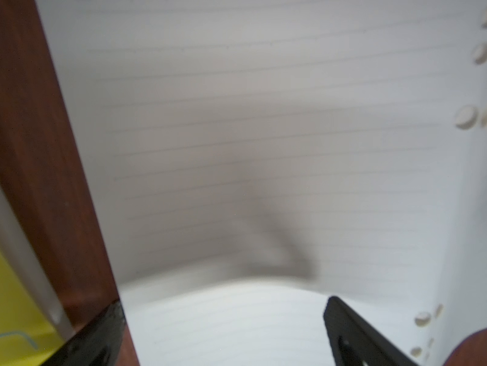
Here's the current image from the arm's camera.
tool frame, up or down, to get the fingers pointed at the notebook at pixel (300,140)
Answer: up
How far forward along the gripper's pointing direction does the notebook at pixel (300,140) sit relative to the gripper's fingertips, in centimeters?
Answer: 2.0 cm
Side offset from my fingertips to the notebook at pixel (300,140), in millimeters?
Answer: 29 mm to the right
